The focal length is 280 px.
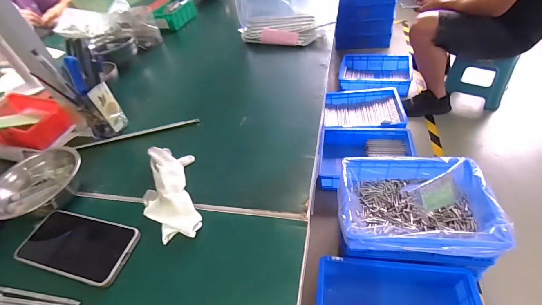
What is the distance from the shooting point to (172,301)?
0.322 meters

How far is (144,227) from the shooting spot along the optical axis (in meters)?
0.373

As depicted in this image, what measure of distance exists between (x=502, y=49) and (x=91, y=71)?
1.477 metres

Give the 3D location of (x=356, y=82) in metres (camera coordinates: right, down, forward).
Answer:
(0.470, -0.384, 1.551)

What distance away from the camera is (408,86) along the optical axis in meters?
1.463

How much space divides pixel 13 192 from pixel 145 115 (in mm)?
361

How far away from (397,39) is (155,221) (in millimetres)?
1995

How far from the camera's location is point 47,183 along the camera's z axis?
1.387ft

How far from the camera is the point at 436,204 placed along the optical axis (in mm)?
833

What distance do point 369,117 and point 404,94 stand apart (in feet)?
0.805

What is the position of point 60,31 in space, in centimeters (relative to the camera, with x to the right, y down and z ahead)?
(-67.2, -38.6, 89.8)

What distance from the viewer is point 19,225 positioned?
38.6 centimetres

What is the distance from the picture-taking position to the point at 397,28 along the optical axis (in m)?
1.859

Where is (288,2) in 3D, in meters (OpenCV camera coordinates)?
(0.043, -0.361, 0.675)

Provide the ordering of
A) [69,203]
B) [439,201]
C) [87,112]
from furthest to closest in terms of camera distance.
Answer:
[439,201]
[87,112]
[69,203]

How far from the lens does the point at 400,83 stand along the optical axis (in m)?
1.441

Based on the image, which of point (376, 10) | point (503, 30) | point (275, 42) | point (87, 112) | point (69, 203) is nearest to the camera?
point (69, 203)

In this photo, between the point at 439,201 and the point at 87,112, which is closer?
the point at 87,112

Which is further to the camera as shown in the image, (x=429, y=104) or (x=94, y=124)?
(x=429, y=104)

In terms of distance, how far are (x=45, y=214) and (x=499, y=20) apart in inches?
61.79

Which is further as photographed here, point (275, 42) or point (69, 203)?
point (275, 42)

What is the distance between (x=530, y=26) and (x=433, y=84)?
36.6 centimetres

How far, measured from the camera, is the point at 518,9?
1.061 metres
